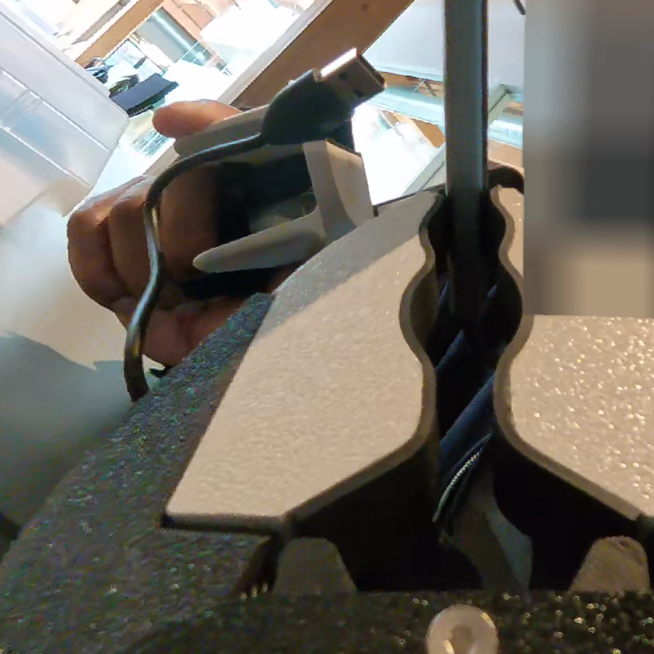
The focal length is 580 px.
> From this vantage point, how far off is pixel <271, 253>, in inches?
Somewhere near 7.6in.
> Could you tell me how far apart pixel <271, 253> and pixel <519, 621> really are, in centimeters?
Close to 15.2cm.
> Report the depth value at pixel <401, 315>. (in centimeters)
The depth is 9.0cm.
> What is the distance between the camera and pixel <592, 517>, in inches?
It's roughly 2.5in from the lens.
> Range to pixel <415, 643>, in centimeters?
The depth is 5.3cm.
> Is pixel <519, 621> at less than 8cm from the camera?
Yes
